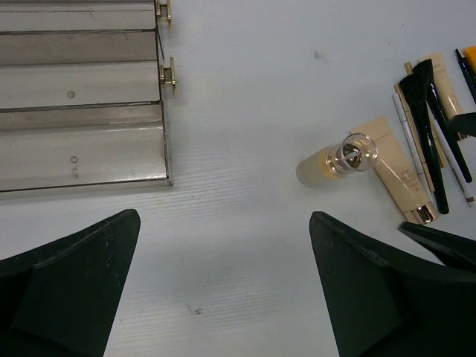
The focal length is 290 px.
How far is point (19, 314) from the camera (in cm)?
6.8
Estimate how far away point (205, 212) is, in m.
0.341
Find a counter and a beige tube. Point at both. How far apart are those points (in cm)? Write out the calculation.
Counter: pixel (238, 253), depth ≈ 33.9 cm
Beige tube: pixel (401, 169), depth ≈ 35.2 cm
Difference in the image plane ≈ 22.2 cm
Depth difference = 35.2 - 33.9 = 1.3 cm
Total distance = sqrt(difference in the image plane^2 + depth difference^2) = sqrt(22.2^2 + 1.3^2) = 22.2 cm
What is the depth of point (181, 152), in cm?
34.7
